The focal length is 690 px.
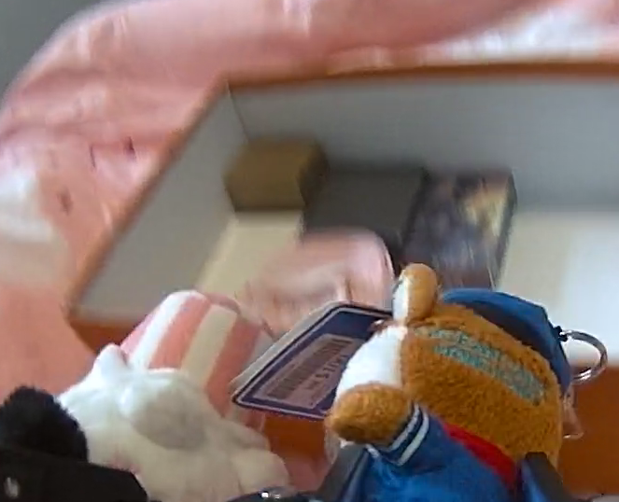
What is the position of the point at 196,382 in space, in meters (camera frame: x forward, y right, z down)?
(0.208, -0.035, 0.039)

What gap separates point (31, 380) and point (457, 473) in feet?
1.216

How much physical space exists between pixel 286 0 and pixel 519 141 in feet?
0.979

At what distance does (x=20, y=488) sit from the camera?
0.159m

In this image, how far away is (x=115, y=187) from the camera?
56.6cm

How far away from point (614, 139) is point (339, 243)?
0.182 meters

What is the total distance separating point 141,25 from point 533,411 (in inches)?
24.91

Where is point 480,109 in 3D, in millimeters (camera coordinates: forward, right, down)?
(426, 105, -90)

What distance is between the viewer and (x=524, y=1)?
0.555 m

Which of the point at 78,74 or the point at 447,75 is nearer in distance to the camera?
the point at 447,75

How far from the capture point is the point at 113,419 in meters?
0.190

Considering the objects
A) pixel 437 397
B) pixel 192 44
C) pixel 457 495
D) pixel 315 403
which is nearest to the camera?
pixel 457 495

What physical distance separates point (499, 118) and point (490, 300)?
0.940ft

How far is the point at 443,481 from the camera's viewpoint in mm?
120

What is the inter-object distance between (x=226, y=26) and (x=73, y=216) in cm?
23.3

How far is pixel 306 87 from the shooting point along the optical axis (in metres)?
0.462

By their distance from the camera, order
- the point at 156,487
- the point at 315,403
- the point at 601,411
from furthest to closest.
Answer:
1. the point at 601,411
2. the point at 315,403
3. the point at 156,487

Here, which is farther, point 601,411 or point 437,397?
point 601,411

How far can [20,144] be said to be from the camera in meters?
0.615

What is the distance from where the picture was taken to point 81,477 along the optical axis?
16.9 cm

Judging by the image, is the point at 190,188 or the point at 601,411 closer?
the point at 601,411

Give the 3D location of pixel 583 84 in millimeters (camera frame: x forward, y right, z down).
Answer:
(381, 157, -101)

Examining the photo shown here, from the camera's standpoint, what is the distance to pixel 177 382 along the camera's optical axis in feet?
0.660
